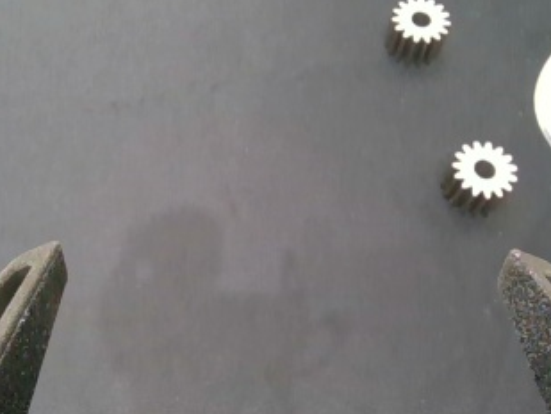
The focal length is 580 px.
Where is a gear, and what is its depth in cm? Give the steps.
Location: (419, 22)
Opposite edges: (410, 62), (426, 0)
Size in the image = sqrt((426 - 410)^2 + (62 - 0)^2) = 64 px
Actual size ≈ 4.5 cm
Distance from the camera = focal length * actual size / size in the image = 580 * 4.5 / 64 = 40.8 cm
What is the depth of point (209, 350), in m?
0.36
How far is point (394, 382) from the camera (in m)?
0.36
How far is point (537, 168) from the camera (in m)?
0.41
